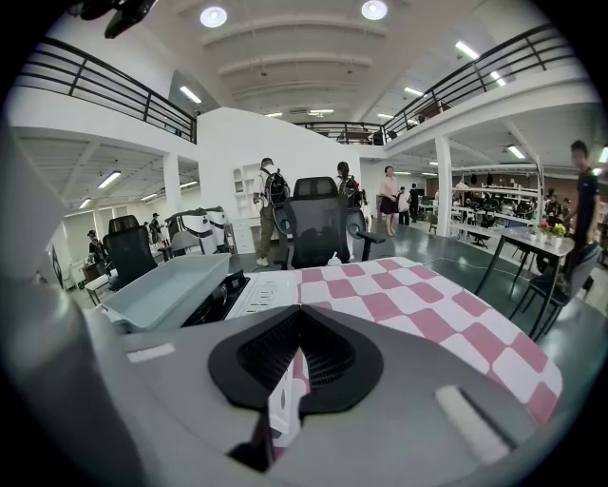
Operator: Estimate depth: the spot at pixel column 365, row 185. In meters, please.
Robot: ~5.576 meters
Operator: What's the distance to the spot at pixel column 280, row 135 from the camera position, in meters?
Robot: ~2.902 meters
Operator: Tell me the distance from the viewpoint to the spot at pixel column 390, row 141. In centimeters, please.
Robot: ~379.7 centimeters
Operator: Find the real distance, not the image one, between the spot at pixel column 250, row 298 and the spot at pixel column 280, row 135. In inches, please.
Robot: ~145.2 inches
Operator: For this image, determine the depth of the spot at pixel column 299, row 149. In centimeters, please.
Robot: ~299.9 centimeters
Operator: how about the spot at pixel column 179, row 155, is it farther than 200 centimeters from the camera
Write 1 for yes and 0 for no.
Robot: 1
